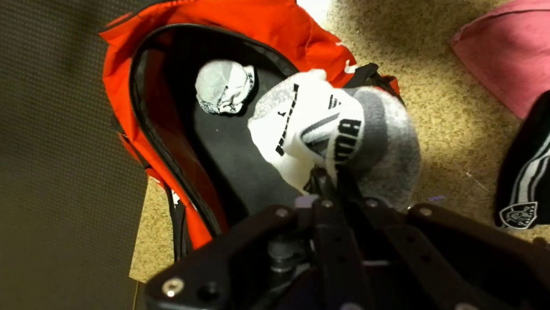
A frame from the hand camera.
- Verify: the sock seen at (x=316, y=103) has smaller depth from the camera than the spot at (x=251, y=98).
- Yes
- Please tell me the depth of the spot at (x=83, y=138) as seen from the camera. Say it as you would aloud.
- Sixty-seven inches
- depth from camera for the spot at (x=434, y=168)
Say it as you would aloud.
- Twenty-one inches
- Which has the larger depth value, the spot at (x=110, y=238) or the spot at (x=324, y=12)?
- The spot at (x=110, y=238)
